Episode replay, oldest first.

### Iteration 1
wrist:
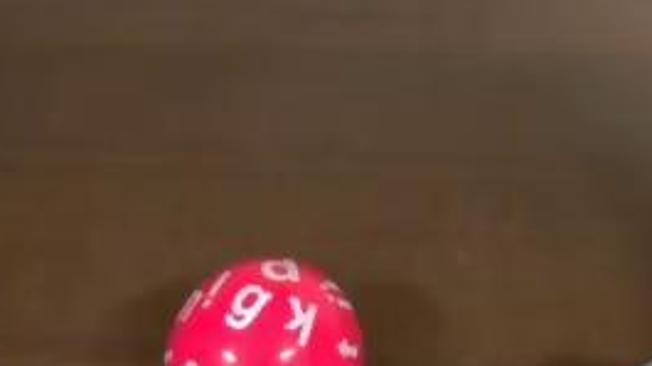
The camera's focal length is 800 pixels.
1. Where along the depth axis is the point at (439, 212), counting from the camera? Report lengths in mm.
Approximately 370 mm.

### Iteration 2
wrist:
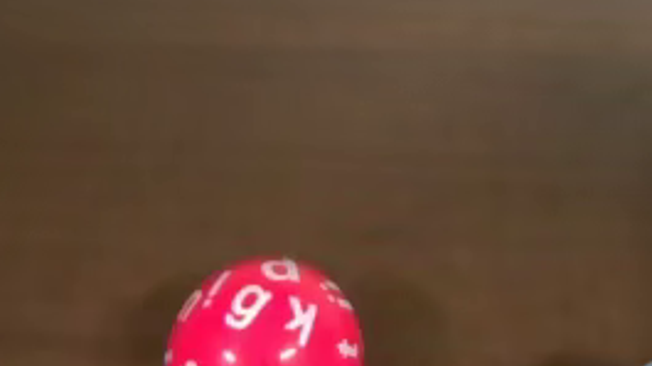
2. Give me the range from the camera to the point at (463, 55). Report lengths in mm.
Approximately 479 mm.
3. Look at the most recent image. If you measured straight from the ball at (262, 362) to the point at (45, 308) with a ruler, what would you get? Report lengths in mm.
Approximately 132 mm.
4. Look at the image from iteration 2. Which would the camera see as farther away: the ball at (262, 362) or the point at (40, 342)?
The point at (40, 342).
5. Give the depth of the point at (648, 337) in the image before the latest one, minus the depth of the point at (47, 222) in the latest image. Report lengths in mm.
-72 mm.
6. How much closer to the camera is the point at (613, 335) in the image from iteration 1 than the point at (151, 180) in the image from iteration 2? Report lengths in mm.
90 mm.
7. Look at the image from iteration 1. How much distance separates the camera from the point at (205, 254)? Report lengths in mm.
Approximately 358 mm.
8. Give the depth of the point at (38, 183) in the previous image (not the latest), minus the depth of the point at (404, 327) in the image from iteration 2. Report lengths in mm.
84 mm.
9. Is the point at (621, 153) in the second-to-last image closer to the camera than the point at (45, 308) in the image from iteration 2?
No.
